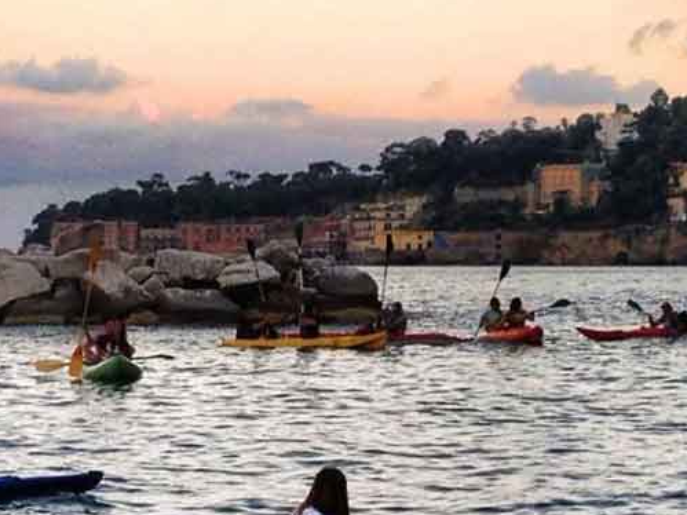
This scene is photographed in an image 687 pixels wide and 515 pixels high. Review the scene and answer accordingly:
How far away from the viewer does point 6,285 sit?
61.1 m

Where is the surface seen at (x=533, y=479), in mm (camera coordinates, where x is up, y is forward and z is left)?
(-2697, 21211, -2304)

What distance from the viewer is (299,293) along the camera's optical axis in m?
63.2

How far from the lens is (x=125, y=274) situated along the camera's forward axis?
2476 inches

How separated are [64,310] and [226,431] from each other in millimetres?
35856

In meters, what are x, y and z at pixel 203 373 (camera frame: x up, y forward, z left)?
(-2.65, 39.80, 3.20)

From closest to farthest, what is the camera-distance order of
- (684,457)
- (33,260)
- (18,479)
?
1. (18,479)
2. (684,457)
3. (33,260)

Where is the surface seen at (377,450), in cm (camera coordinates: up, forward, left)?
(-272, 2460, -48)

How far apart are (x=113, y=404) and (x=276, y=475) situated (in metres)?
11.4

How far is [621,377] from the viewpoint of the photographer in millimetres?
38862

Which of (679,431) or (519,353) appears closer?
(679,431)

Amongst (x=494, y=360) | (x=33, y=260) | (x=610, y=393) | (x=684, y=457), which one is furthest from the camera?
(x=33, y=260)

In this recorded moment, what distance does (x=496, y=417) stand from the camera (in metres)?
29.7

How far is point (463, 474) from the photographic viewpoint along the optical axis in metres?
21.9

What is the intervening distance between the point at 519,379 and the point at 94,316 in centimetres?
2560

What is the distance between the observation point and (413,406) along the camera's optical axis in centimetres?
3180

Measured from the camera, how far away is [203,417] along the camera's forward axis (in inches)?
1166

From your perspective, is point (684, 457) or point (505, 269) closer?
point (684, 457)

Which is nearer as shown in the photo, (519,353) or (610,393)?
(610,393)

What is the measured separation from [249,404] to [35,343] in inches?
791

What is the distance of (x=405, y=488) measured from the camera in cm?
2049

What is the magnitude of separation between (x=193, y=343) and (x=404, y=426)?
23.7m

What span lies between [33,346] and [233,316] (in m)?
13.8
